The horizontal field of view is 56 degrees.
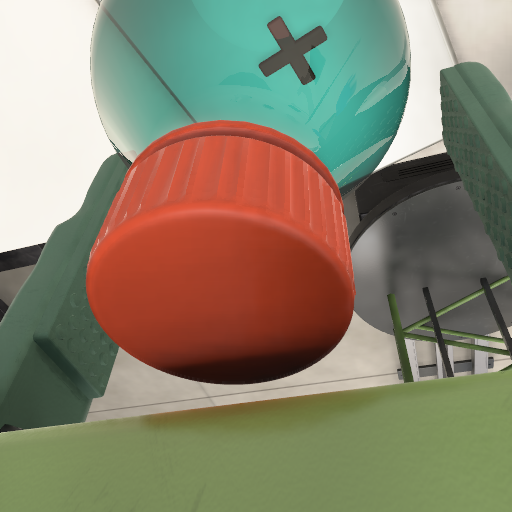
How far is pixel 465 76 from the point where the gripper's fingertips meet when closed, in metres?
0.05

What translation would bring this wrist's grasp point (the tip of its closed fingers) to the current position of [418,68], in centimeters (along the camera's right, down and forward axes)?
(6.4, -5.0, 7.5)

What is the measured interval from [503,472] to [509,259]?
0.06 meters

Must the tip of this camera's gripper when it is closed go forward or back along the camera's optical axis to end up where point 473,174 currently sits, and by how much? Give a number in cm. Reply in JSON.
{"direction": "back", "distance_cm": 3.6}

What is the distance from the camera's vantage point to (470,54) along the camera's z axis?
0.22 m

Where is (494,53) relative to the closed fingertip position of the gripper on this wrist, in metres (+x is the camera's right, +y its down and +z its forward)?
(0.099, -0.058, 0.077)

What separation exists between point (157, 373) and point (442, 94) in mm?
1820

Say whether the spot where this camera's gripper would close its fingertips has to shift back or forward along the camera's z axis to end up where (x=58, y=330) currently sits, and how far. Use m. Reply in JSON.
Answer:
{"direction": "back", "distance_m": 0.049}

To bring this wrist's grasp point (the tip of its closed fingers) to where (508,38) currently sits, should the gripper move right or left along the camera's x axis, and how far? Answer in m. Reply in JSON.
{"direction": "right", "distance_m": 0.103}

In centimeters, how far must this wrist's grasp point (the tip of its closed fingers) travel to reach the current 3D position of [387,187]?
91.5

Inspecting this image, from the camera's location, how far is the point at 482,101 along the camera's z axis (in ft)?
0.34

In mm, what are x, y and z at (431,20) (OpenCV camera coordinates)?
(74, -99, 203)

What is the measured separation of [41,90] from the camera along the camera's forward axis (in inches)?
9.44

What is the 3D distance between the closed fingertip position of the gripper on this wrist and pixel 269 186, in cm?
9.6

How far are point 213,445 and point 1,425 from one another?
0.05 metres

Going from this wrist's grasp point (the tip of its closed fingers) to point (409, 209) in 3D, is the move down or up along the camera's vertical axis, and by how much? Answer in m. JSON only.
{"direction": "up", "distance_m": 0.054}

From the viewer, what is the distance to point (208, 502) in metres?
0.04

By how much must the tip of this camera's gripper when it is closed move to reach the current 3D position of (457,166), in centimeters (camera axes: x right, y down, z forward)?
(4.2, 1.1, -2.0)

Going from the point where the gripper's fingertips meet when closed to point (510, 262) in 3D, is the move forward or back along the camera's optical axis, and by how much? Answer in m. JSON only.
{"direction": "back", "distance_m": 0.050}

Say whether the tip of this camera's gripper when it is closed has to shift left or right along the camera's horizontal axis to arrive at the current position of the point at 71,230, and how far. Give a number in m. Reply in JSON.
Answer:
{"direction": "left", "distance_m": 0.053}
